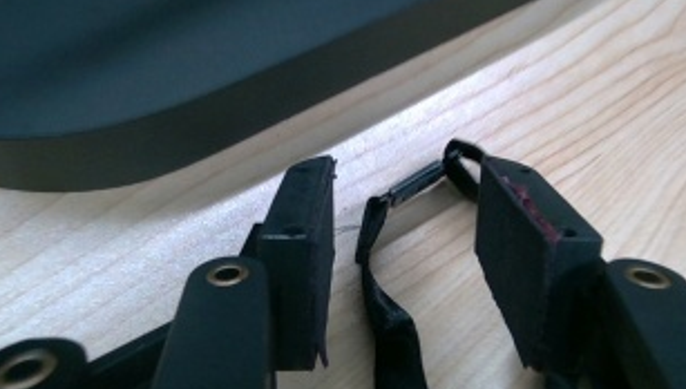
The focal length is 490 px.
Q: Find a black strap and give the pixel.
A: [396, 347]
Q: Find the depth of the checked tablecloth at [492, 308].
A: This photo doesn't show any checked tablecloth.
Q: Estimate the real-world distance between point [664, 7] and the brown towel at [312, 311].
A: I can't tell, because I don't see any brown towel.
Q: At what distance from the camera does point [222, 242] appear?
A: About 12.9 cm
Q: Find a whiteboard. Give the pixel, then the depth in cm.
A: I don't see any whiteboard in this image.
